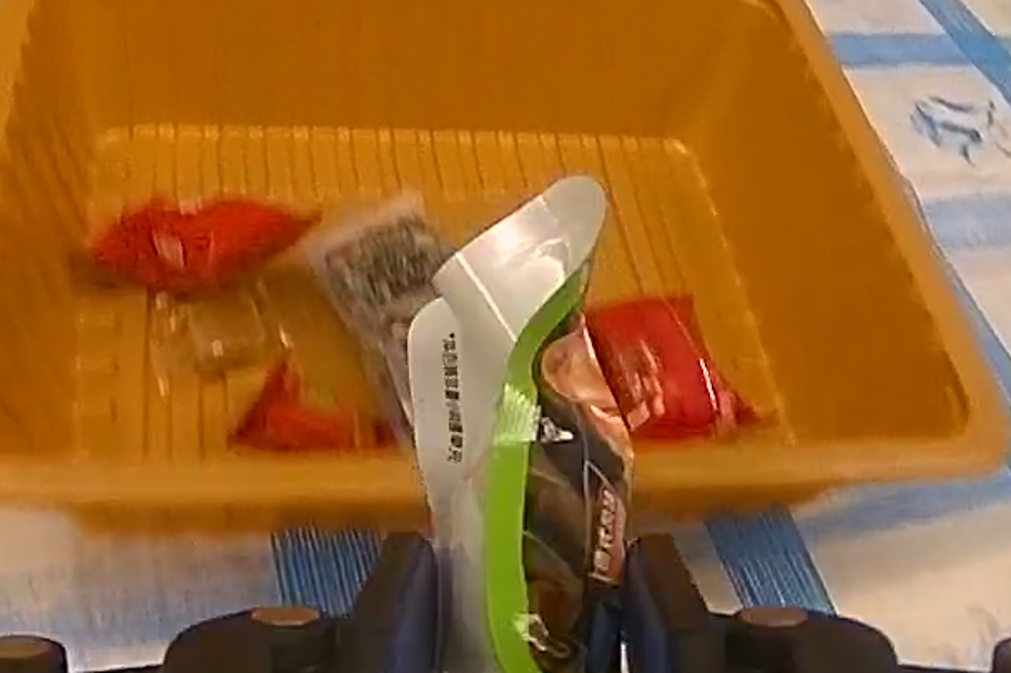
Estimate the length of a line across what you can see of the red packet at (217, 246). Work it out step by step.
True span ≈ 5.9 cm
Edge pixels: (90, 250), (288, 245)
Span in the image = √((288 - 90)² + (250 - 245)²) = 198 px
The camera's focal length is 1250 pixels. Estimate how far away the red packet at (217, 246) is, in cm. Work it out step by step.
Depth = focal length × true span / span in the image = 1250 × 5.9 / 198 = 37.2 cm
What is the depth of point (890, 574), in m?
0.34
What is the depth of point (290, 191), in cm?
40.1
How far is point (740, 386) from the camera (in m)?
0.39
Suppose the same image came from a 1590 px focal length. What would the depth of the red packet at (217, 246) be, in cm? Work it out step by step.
Depth = focal length × true span / span in the image = 1590 × 5.9 / 198 = 47.4 cm
